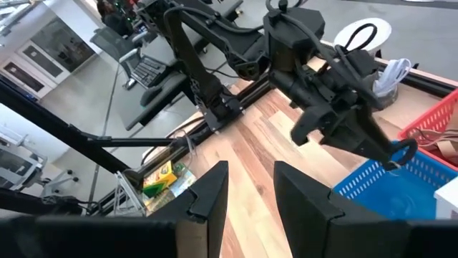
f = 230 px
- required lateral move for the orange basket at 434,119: right
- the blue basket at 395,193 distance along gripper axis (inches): 9.0
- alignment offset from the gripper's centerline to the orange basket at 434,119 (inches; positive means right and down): 13.3, 2.5
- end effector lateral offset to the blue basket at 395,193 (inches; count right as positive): 10.6
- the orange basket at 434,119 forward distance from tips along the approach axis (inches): 10.9
